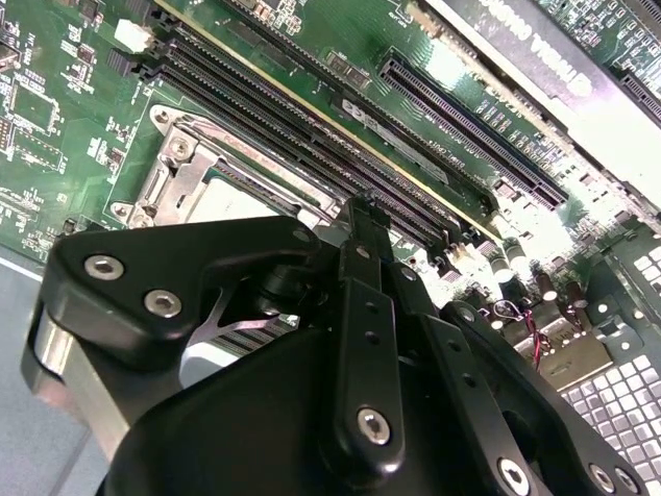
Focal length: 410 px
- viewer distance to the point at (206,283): 0.09 m
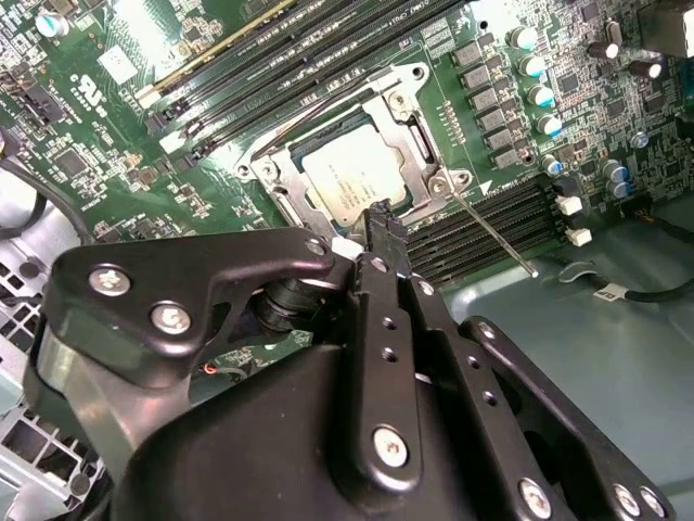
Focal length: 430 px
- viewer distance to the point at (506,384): 0.11 m
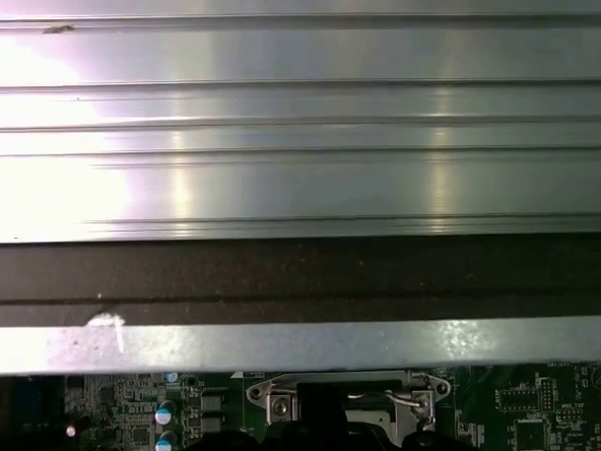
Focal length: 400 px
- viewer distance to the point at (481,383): 0.21 m
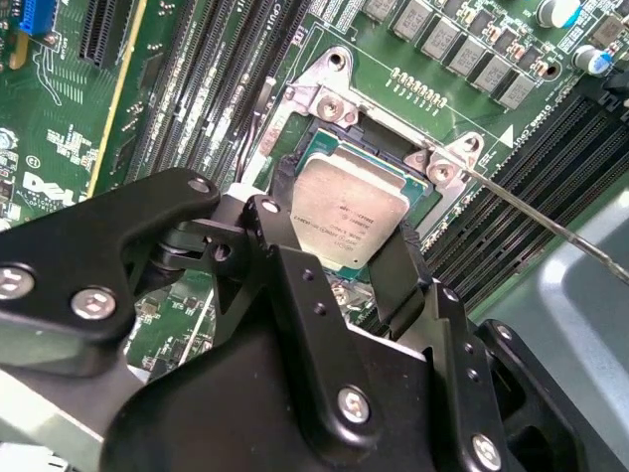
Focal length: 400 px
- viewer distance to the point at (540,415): 0.10 m
